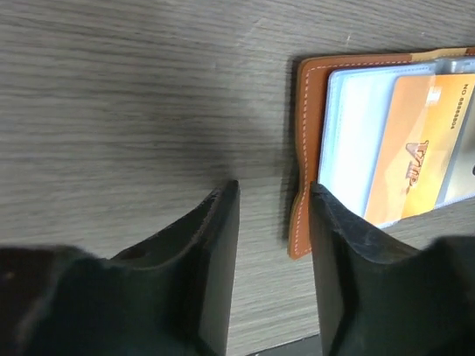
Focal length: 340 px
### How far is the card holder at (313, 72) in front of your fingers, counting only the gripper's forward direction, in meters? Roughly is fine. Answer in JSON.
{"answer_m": 0.03}

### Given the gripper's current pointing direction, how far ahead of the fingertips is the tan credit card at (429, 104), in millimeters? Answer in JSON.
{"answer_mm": 45}

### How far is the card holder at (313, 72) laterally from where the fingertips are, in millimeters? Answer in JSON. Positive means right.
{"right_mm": 17}

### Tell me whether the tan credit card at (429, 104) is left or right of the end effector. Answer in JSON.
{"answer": "right"}

